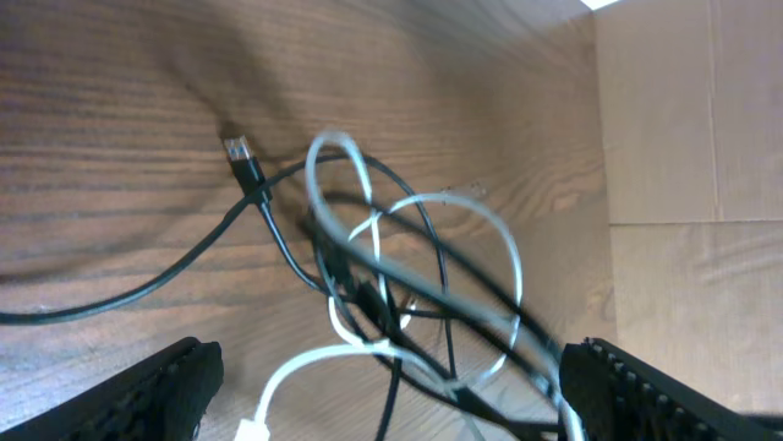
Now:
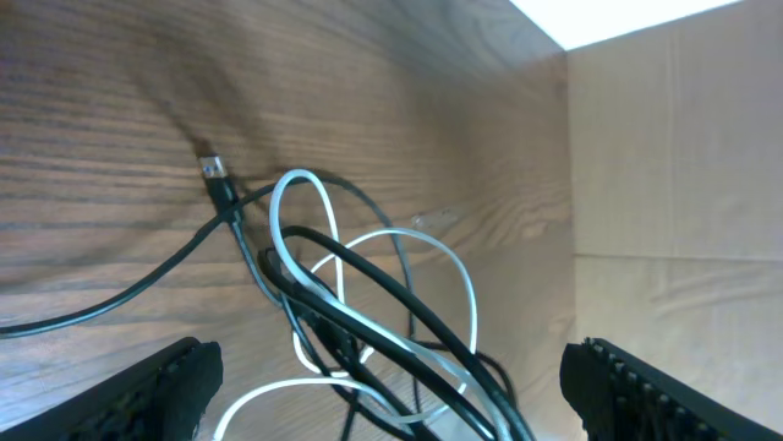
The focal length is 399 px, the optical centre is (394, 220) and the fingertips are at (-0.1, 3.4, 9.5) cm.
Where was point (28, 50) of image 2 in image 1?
[50, 41]
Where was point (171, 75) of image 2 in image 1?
[192, 58]
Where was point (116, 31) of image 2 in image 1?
[134, 16]
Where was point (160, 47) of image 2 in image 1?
[179, 30]
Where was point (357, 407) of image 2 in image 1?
[400, 375]
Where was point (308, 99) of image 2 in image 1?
[329, 76]
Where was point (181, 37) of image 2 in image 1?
[198, 19]
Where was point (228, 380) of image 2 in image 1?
[267, 360]
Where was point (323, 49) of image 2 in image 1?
[340, 24]
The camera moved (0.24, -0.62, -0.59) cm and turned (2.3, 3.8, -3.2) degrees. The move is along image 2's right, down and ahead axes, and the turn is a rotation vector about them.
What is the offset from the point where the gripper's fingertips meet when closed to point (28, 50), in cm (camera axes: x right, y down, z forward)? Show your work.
Match in image 1: (50, 41)
Lens distortion: small
Corrected for the turn = (50, 41) rotated by (-2.3, -3.8, 3.2) degrees = (19, 29)
Parallax in y = 29 - 50 = -21 px
Pixels from centre = 29 - 220 = -191 px
Depth = (focal length * move down - pixels from centre * move ahead) / parallax = (399 * (-0.62) - (-191) * (-0.59)) / (-21) = (-247.38 - 112.69) / (-21) = -360.07 / (-21) = 17.1 cm
Right of the camera: about -15.9 cm
Down from the camera: about -7.4 cm
Offset = (right, down, depth) - fingertips = (-15.9, -7.4, 17.1) - (-0.1, 3.4, 9.5) = (-15.8, -10.8, 7.6) cm
Would the fingertips close on that exact spot? no
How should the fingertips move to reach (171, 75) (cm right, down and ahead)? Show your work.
Match in image 1: (192, 58)
Lens distortion: small
Corrected for the turn = (192, 58) rotated by (-2.3, -3.8, 3.2) degrees = (170, 59)
Parallax in y = 59 - 75 = -16 px
Pixels from centre = 59 - 220 = -161 px
Depth = (focal length * move down - pixels from centre * move ahead) / parallax = (399 * (-0.62) - (-161) * (-0.59)) / (-16) = (-247.38 - 94.99) / (-16) = -342.37 / (-16) = 21.4 cm
Right of the camera: about -12.1 cm
Down from the camera: about -7.9 cm
Offset = (right, down, depth) - fingertips = (-12.1, -7.9, 21.4) - (-0.1, 3.4, 9.5) = (-12.0, -11.3, 11.9) cm
Would the fingertips close on that exact spot? no
